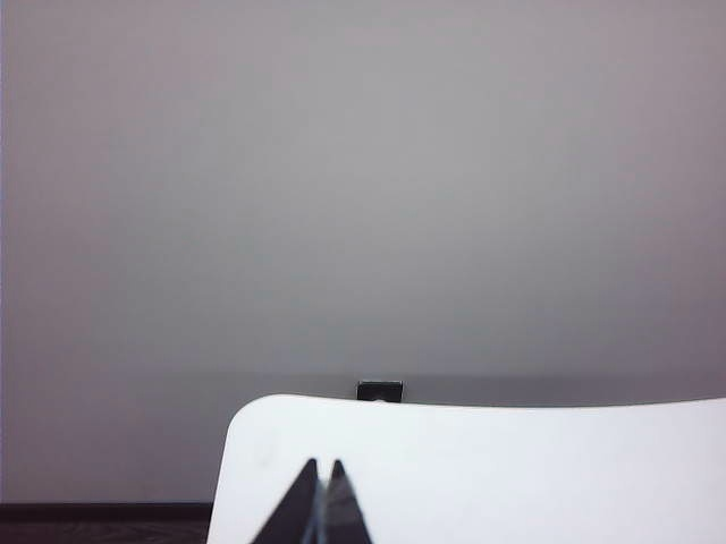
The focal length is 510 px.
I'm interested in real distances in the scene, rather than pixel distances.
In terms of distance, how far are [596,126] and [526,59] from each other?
0.503ft

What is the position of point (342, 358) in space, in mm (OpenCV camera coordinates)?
(-57, 158, 951)

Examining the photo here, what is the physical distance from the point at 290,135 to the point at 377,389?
1.647 ft

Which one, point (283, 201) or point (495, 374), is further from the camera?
point (495, 374)

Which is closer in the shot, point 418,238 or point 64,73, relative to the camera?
point 64,73

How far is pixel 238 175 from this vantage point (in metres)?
0.764

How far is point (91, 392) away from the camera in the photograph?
0.945 metres

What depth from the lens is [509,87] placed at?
0.735m

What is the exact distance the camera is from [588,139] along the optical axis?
783 millimetres

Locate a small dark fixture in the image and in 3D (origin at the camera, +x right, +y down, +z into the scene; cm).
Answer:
[379,392], at (1.3, 23.0, 99.0)

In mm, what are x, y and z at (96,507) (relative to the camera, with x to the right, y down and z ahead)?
(-587, 499, 1101)

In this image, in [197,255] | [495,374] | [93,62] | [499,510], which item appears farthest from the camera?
[495,374]

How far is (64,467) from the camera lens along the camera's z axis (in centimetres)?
103.9

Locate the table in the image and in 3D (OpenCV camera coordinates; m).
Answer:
(512, 475), at (0.129, 0.187, 0.479)

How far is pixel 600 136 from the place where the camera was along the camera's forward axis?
78.2 centimetres

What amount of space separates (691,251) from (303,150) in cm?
68.4

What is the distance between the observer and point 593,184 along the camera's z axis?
819mm

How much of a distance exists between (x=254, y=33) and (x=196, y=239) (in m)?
0.318

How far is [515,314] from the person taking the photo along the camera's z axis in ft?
3.060
